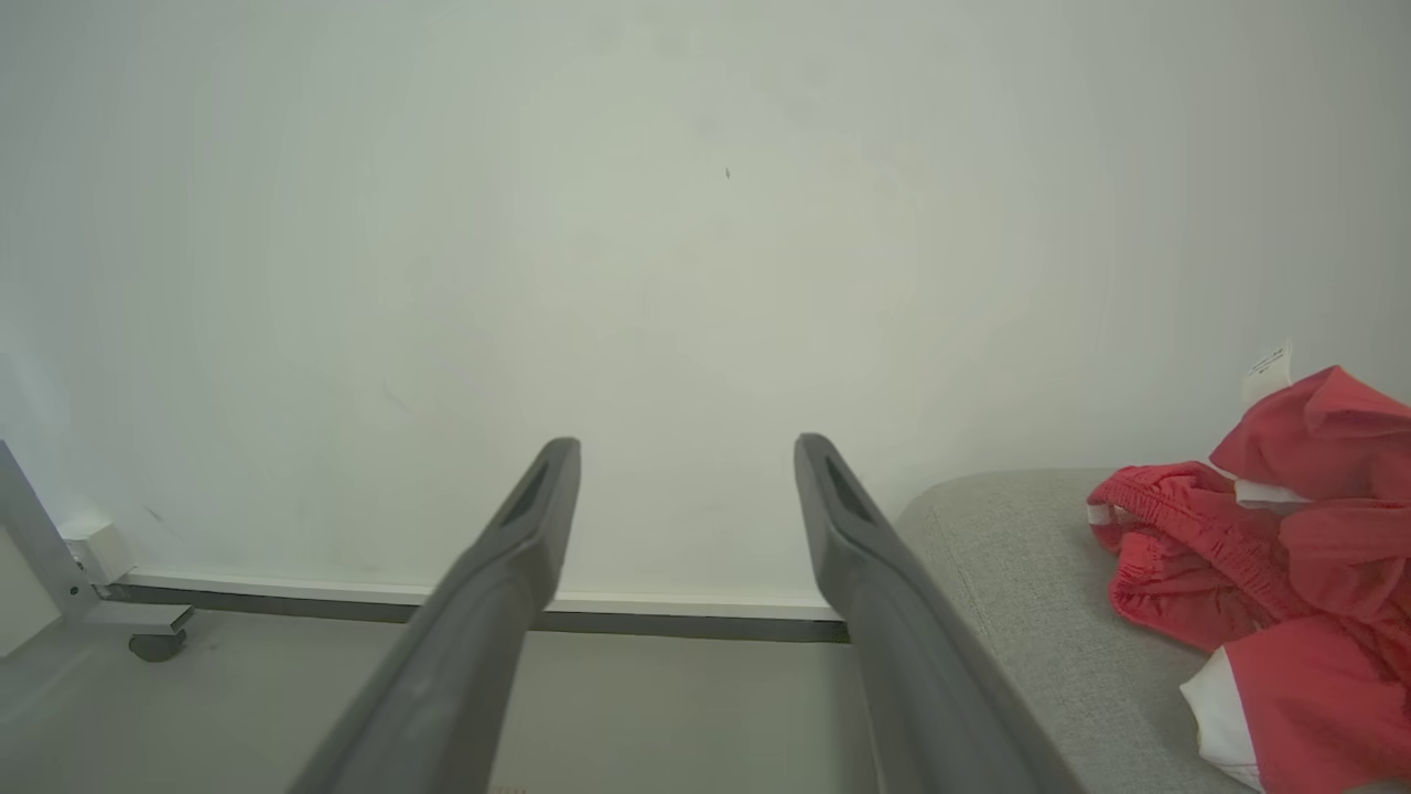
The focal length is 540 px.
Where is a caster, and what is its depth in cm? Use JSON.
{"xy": [154, 646], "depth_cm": 71.0}
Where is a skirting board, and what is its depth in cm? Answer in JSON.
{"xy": [678, 604], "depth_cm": 71.8}
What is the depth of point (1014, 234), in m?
0.500
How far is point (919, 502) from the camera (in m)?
0.483
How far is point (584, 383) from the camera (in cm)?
60.3
